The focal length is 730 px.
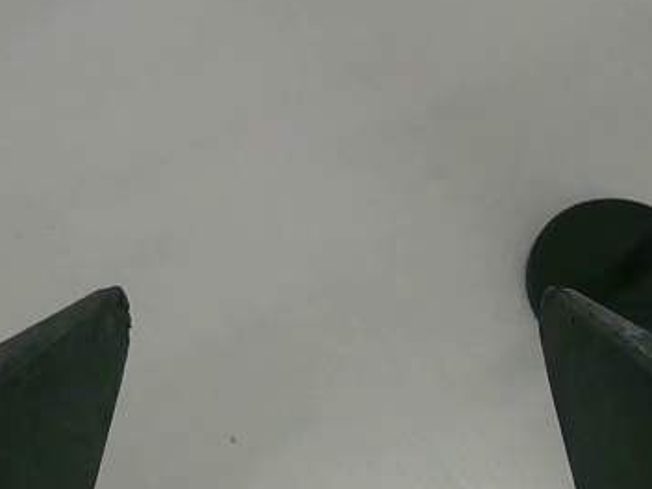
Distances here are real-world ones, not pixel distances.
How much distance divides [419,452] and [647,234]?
0.170 metres

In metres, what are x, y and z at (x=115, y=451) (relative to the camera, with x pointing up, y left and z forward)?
(-0.114, 0.116, 0.408)

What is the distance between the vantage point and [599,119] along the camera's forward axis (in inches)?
19.51

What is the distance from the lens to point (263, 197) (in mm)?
476

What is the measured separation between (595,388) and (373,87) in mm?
417

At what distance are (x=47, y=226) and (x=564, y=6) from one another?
0.404 m

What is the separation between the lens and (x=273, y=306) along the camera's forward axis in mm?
443

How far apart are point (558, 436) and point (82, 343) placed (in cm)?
33.9

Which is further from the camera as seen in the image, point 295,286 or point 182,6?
point 182,6

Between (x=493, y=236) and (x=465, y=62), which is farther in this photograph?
(x=465, y=62)

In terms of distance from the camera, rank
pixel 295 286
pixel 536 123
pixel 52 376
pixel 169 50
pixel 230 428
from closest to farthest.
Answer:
1. pixel 52 376
2. pixel 230 428
3. pixel 295 286
4. pixel 536 123
5. pixel 169 50

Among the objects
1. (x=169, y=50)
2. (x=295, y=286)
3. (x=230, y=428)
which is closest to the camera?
(x=230, y=428)

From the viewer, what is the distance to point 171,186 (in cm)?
48.2

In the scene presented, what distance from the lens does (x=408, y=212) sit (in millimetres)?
468

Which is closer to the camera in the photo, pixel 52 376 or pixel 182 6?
pixel 52 376

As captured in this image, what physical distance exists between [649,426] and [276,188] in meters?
0.394

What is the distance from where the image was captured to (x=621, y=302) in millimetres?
422

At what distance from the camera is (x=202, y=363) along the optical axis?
42.8cm

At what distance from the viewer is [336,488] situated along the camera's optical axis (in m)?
0.396

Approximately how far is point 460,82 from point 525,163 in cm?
7.8

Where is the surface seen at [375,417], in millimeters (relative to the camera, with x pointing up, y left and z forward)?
(-97, -28, 411)

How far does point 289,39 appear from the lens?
20.99 inches

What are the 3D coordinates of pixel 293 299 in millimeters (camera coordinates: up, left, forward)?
(-33, 19, 444)
